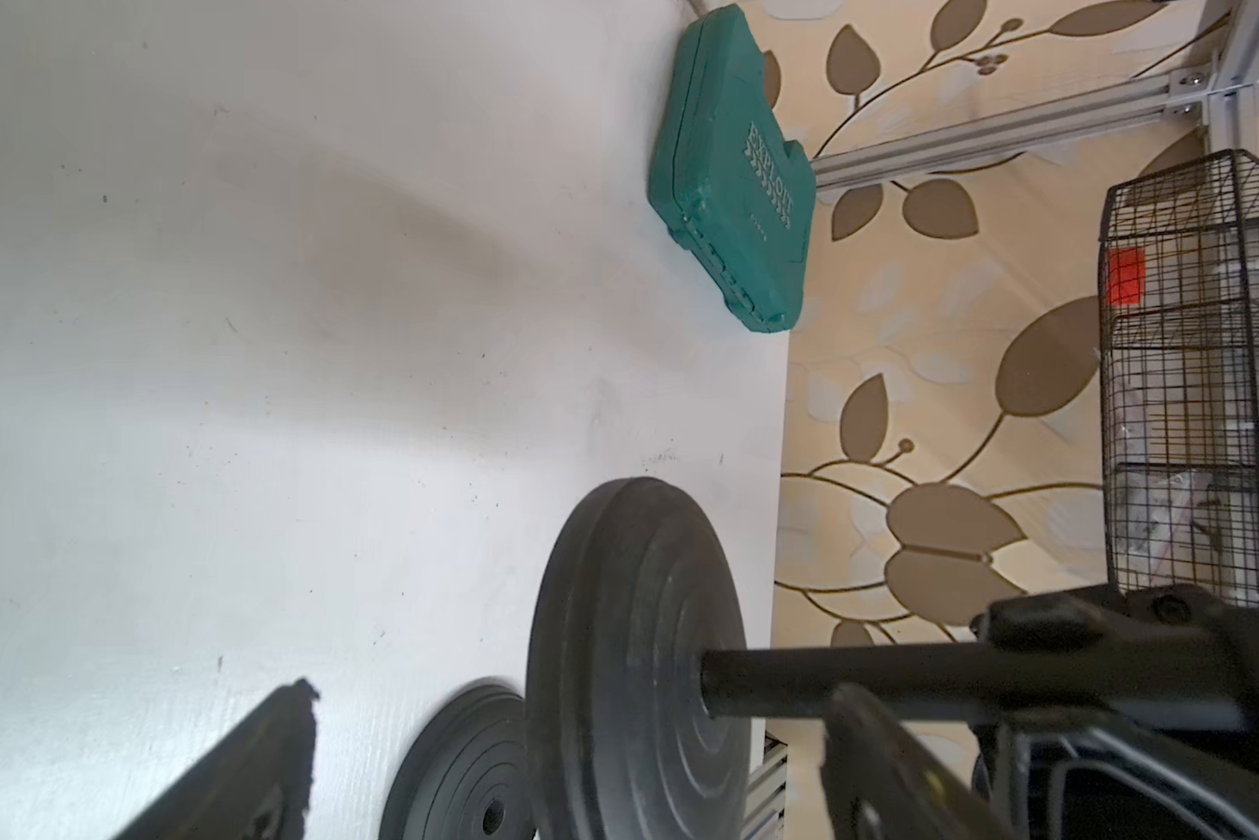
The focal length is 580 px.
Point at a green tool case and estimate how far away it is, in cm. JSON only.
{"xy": [731, 179], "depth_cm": 48.8}
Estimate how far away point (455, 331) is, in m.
0.328
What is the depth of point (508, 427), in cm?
35.8
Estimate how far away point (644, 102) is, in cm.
48.3
